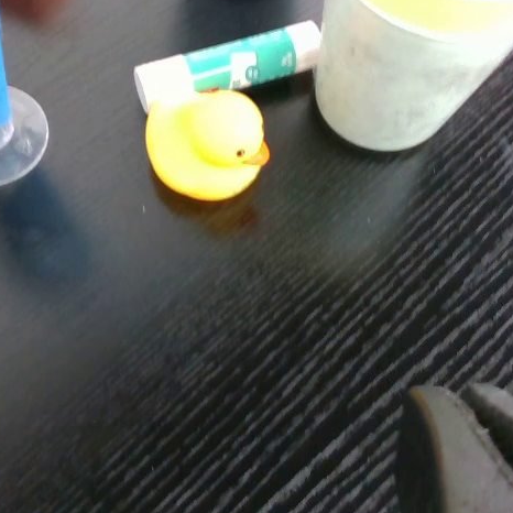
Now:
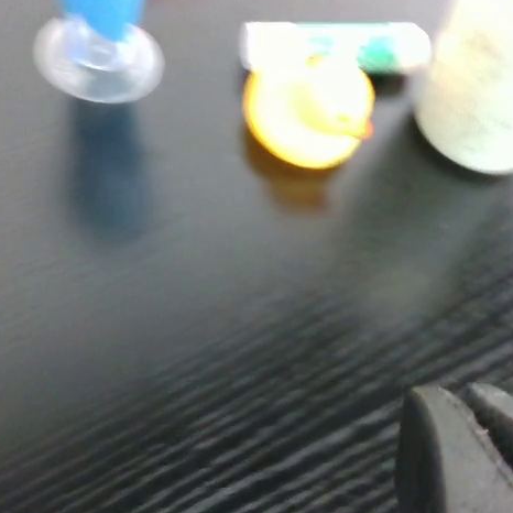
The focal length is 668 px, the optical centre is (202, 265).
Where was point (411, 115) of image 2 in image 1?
[317, 107]
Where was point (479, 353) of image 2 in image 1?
[429, 349]
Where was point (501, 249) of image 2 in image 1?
[432, 230]
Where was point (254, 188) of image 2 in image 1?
[175, 235]
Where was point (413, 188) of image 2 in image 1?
[333, 189]
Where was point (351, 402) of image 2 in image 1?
[313, 436]
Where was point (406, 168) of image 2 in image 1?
[323, 169]
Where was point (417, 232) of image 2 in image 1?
[346, 236]
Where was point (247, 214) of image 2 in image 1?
[173, 265]
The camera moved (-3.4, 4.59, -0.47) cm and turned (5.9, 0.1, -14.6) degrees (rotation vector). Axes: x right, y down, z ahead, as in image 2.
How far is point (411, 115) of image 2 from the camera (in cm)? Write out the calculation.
In image 1: (317, 107)
Lens distortion: small
Corrected for the turn = (317, 107) rotated by (-5.9, -0.1, 14.6) degrees = (341, 211)
Parallax in y = 211 - 115 = 96 px
Pixels from centre = 211 - 265 = -54 px
Depth = (focal length * move down - pixels from centre * move ahead) / parallax = (668 * 4.59 - (-54) * (-0.47)) / 96 = (3066.12 - 25.38) / 96 = 3040.74 / 96 = 31.7 cm
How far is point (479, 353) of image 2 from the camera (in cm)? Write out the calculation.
In image 1: (429, 349)
Lens distortion: small
Corrected for the turn = (429, 349) rotated by (-5.9, -0.1, 14.6) degrees = (395, 475)
Parallax in y = 475 - 353 = 122 px
Pixels from centre = 475 - 265 = 210 px
Depth = (focal length * move down - pixels from centre * move ahead) / parallax = (668 * 4.59 - 210 * (-0.47)) / 122 = (3066.12 - (-98.7)) / 122 = 3164.82 / 122 = 25.9 cm
